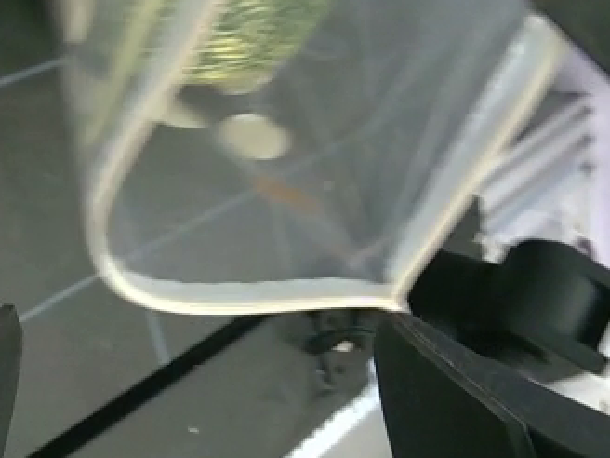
Q: How far away from the viewer does the point at (x=532, y=51) sit?
(A) 0.12 m
(B) 0.07 m
(C) 0.21 m
A: C
Q: What's the camera-distance offset of the point at (x=12, y=103) beyond the point at (x=490, y=451)?
(A) 0.13 m
(B) 0.23 m
A: B
Q: How far does the point at (x=276, y=393) lie from the point of view of this shot?
(A) 0.49 m
(B) 0.91 m
A: A
Q: how far between the point at (x=12, y=103) and the point at (x=276, y=393)
(A) 0.05 m
(B) 0.15 m
(C) 0.09 m
(D) 0.26 m
A: D
Q: Which is closest to the camera between the point at (x=553, y=341) and the point at (x=13, y=358)?
(A) the point at (x=13, y=358)
(B) the point at (x=553, y=341)
A: A
Q: Depth to the point at (x=278, y=423), please.
(A) 0.86 m
(B) 0.49 m
(C) 0.28 m
A: B
